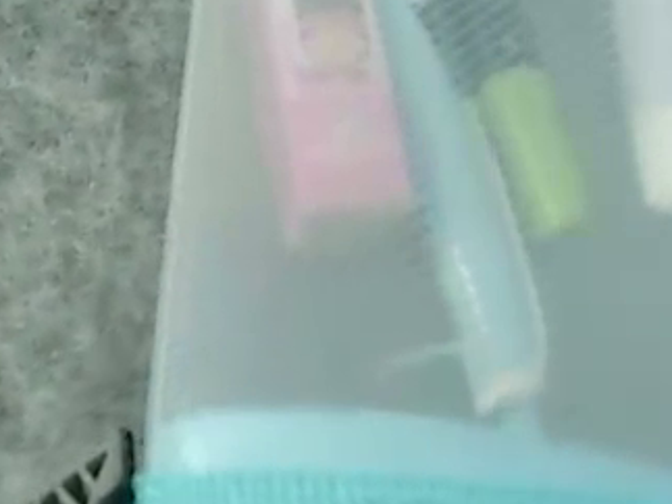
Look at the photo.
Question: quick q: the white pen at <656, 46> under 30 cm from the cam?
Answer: yes

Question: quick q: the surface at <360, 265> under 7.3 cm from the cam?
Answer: no

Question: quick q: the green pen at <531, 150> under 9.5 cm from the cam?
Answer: no

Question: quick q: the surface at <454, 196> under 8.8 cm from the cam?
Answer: no

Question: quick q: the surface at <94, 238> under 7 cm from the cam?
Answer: no

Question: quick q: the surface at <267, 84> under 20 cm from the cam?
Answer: yes

